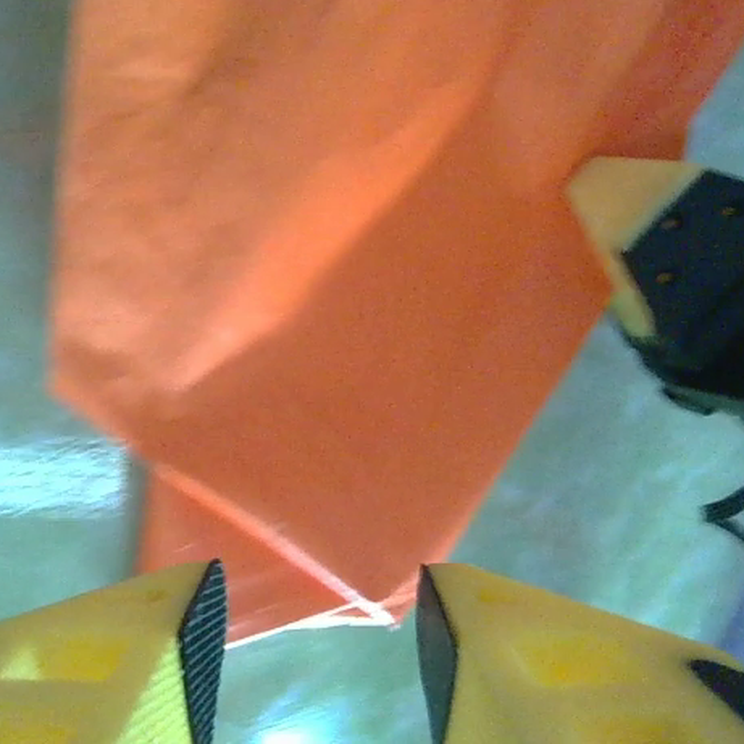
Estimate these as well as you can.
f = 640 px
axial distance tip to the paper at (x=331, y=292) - 112 mm
